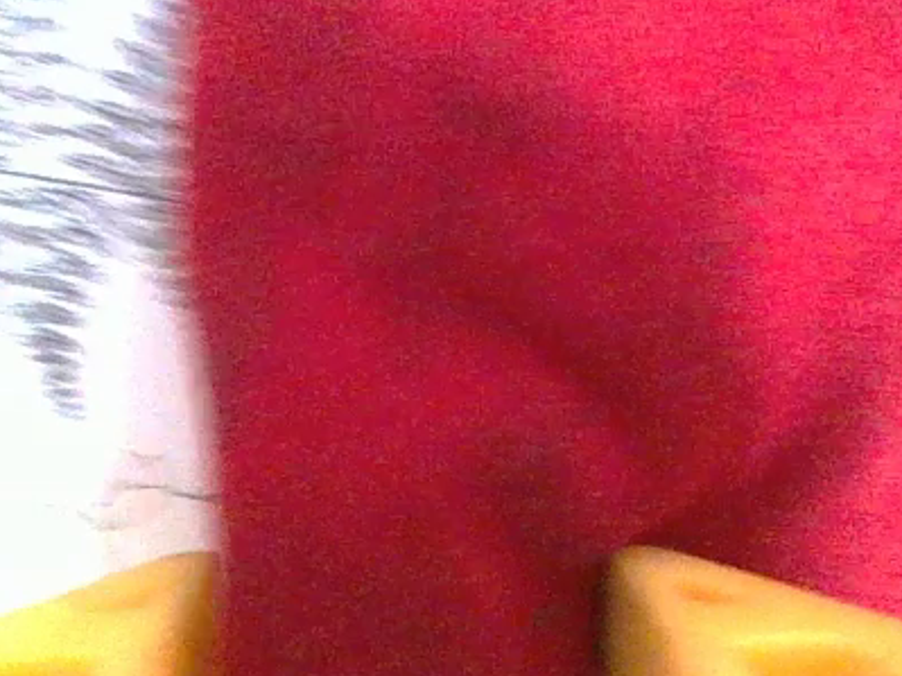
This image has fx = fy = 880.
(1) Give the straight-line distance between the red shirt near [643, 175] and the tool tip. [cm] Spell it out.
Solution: five centimetres
